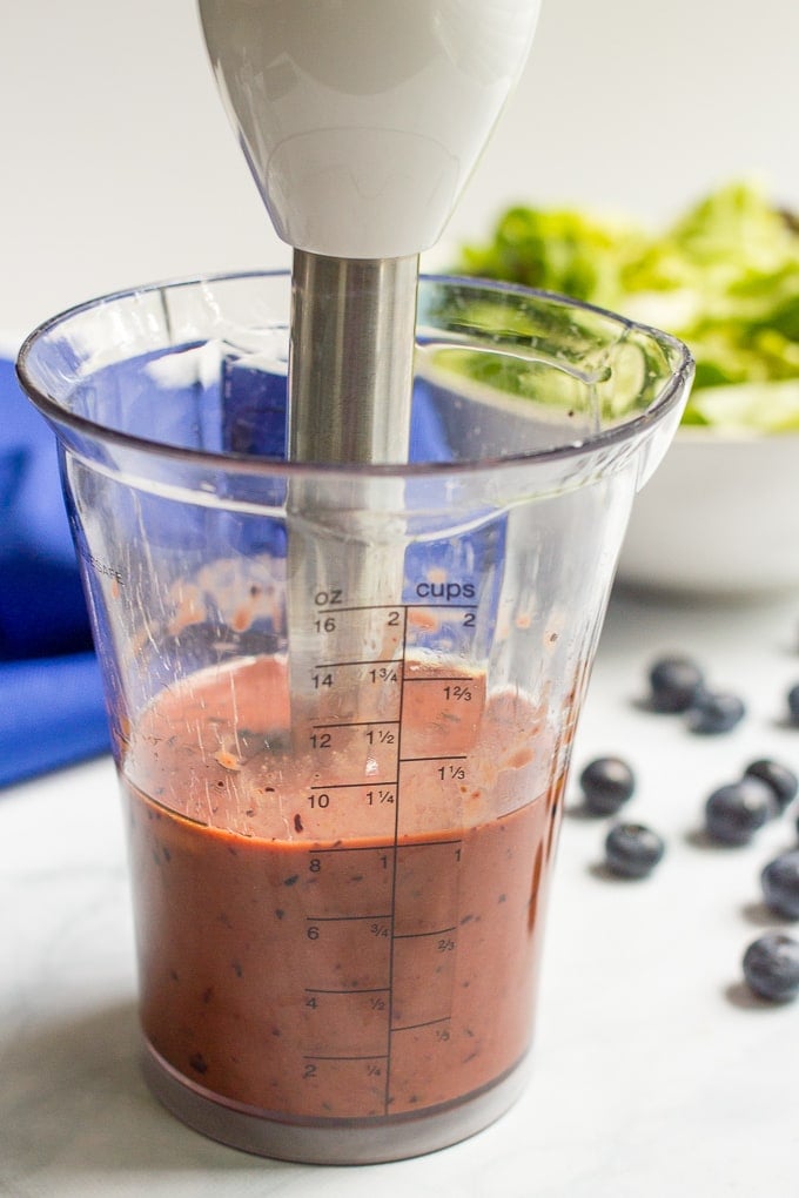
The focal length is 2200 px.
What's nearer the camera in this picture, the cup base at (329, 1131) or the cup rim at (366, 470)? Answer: The nearer one is the cup rim.
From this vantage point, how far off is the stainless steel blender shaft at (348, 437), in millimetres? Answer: 389 millimetres.
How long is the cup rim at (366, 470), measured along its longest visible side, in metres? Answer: It measures roughly 0.110 metres.
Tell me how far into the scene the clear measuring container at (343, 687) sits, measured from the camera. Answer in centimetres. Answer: Maybe 37.8 centimetres.
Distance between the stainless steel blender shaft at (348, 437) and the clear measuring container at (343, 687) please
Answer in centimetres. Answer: Close to 4.5 centimetres.
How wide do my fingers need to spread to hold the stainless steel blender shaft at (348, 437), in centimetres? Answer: Roughly 2.0 centimetres.
